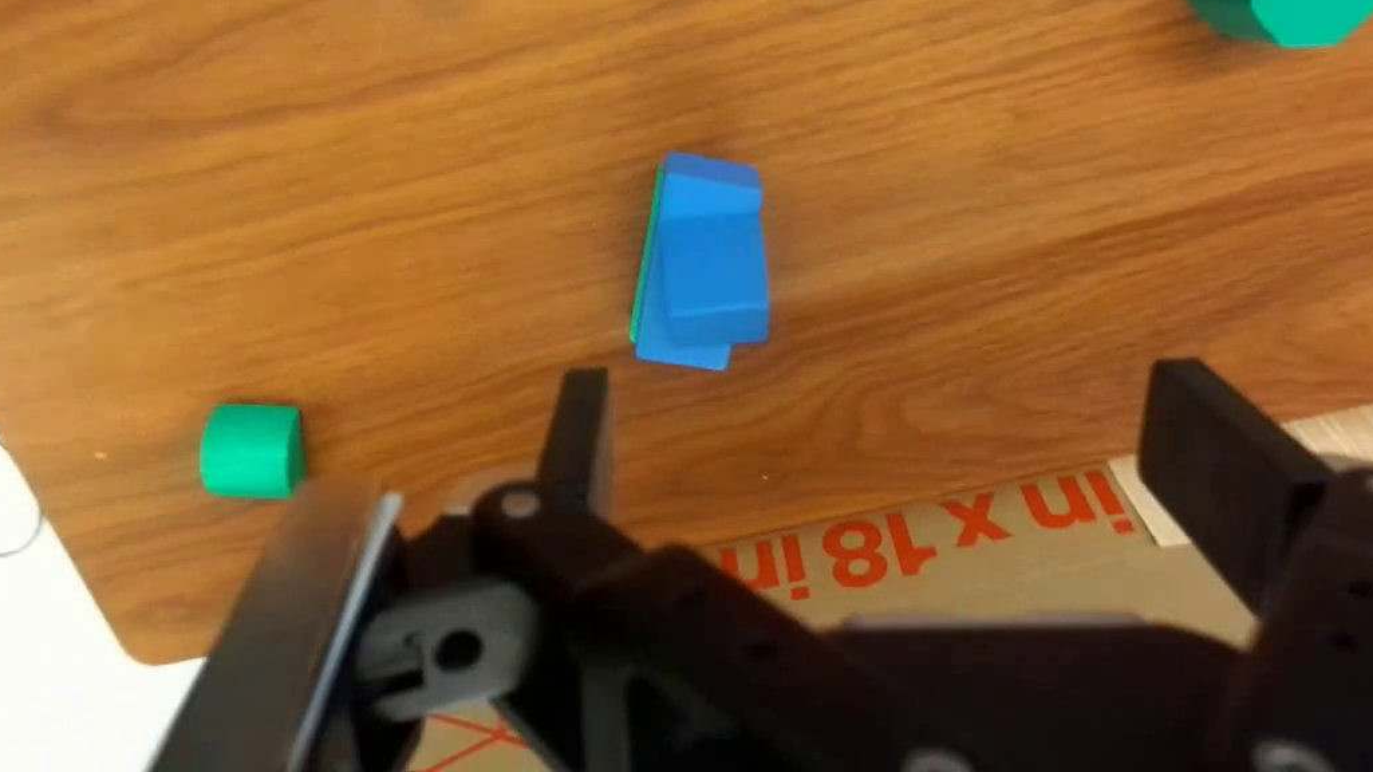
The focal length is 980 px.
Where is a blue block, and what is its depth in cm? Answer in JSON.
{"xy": [706, 244], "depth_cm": 30.3}
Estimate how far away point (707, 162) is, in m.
0.316
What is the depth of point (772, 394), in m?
0.355
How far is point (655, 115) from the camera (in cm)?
31.9
